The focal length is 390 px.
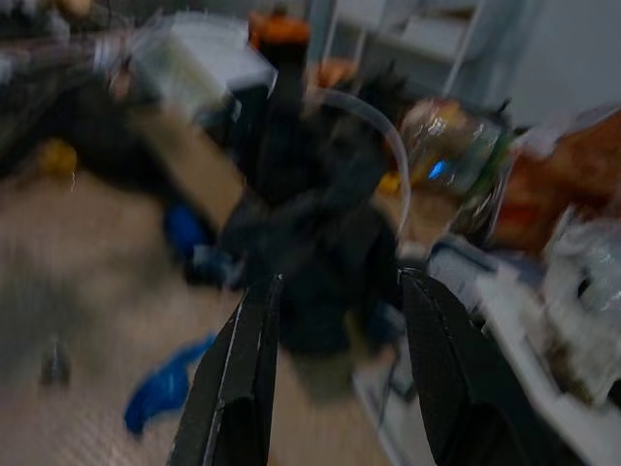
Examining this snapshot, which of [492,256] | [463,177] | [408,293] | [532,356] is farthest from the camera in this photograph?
[463,177]

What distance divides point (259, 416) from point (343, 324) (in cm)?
16.0

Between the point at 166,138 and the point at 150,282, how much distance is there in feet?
0.351

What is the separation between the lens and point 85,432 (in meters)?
0.191

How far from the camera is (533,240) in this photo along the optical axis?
233 millimetres

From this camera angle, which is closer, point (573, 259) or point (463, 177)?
point (573, 259)

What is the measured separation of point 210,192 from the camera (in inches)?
11.26

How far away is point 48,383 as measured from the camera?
207 mm

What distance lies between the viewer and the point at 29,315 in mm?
241

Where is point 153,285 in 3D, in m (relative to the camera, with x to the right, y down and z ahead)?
(-0.111, 0.041, 0.279)

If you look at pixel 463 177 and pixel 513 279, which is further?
pixel 463 177

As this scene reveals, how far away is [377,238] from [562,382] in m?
0.108

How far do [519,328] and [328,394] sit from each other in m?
0.110

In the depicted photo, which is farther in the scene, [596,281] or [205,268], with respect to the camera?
[205,268]

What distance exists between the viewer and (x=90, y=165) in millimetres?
349

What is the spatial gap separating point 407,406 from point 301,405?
61 millimetres

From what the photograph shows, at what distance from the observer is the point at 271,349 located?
8.4 centimetres

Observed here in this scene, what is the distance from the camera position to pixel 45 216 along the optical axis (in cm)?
31.8

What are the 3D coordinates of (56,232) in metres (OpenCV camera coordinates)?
(-0.198, 0.003, 0.307)

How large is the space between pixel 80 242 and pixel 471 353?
1.018ft

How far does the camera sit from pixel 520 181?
231 millimetres

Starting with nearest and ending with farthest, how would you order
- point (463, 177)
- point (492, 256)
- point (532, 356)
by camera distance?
point (532, 356) < point (492, 256) < point (463, 177)

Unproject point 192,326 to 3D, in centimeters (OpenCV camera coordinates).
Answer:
(-7.7, 6.3, 25.5)
